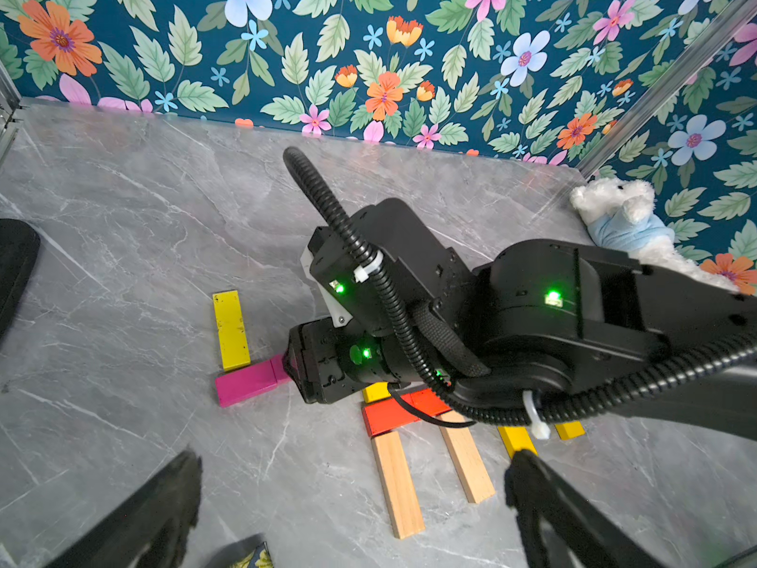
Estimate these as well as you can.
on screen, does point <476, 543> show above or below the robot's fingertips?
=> below
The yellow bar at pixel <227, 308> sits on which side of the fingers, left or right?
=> left
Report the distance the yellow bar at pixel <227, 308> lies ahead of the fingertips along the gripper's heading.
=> around 10.3 in
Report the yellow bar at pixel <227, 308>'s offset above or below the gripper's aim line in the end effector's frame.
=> 4.1 in down
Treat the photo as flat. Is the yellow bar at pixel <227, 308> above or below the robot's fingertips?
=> above
